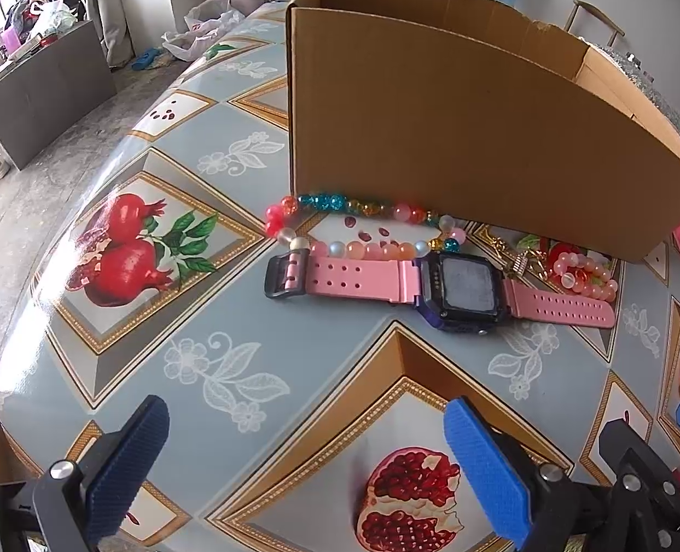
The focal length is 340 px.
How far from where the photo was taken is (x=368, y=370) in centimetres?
14.9

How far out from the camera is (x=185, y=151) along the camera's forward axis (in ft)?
0.693

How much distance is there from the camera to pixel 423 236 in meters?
0.193

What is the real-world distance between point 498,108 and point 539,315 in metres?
0.115

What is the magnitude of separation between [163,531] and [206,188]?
0.195 metres

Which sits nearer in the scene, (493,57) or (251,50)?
(493,57)

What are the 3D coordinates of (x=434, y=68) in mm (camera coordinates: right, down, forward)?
(42, -89, 119)

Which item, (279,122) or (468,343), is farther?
(279,122)

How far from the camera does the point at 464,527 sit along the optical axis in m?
0.116

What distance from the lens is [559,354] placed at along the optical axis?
6.49 inches

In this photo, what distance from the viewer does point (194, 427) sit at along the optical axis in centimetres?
12.6

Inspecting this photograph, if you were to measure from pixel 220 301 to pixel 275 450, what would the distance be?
77 millimetres

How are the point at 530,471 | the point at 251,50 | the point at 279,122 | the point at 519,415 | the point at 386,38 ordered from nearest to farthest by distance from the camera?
the point at 530,471
the point at 386,38
the point at 519,415
the point at 279,122
the point at 251,50

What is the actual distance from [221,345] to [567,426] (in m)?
0.194

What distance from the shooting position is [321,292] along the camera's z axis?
158 millimetres

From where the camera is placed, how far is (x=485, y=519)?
118 millimetres

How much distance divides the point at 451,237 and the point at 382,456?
4.92 inches

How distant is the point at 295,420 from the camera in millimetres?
133

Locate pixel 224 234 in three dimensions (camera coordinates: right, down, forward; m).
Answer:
(-0.064, -0.024, 0.178)

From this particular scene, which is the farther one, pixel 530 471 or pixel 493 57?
pixel 493 57

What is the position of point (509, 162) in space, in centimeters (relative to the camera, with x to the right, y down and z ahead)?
(9.6, -6.5, 16.4)

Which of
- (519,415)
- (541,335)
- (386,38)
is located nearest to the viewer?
(386,38)

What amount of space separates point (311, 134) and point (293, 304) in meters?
0.085
